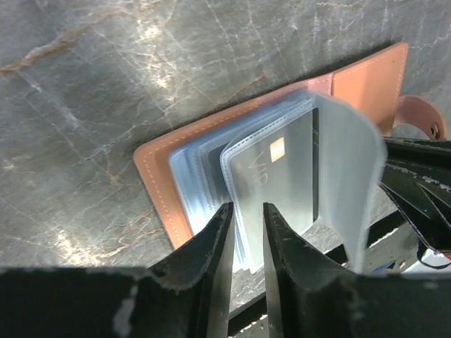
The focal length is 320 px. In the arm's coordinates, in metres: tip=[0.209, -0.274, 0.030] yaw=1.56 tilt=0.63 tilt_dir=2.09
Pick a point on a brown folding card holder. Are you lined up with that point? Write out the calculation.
Brown folding card holder: at (363, 83)
Going straight down, the gripper lands at: (240, 200)
Offset right in the image ≈ 0.083 m
Offset up in the image ≈ 0.041 m
Image right, in the arm's axes = (cos(yaw), sin(yaw)) = (cos(1.56), sin(1.56)) = (0.011, 1.000)
Image up, in the arm's axes = (-sin(yaw), cos(yaw)) = (-1.000, 0.011)
Move = offset right · image right + offset up · image up = 0.083 · (0.011, 1.000) + 0.041 · (-1.000, 0.011) = (-0.040, 0.083) m
Target = tip + move = (0.209, -0.274) + (-0.040, 0.083) = (0.169, -0.191) m
Length of the move = √((-0.040)² + 0.083²) = 0.092 m
Lined up (within 0.02 m)? 0.092 ≥ 0.02, so no
